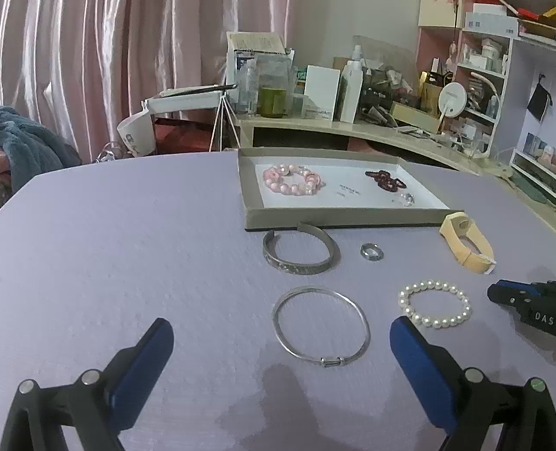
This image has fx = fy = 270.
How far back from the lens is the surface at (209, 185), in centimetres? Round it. About 36 centimetres.
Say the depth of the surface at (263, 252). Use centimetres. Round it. About 25 centimetres.
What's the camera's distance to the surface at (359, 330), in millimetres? About 181 millimetres.
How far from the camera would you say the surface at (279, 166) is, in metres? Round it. About 0.40 metres.
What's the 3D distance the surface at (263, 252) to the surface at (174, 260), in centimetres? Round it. About 8 centimetres.
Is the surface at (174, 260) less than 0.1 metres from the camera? No.
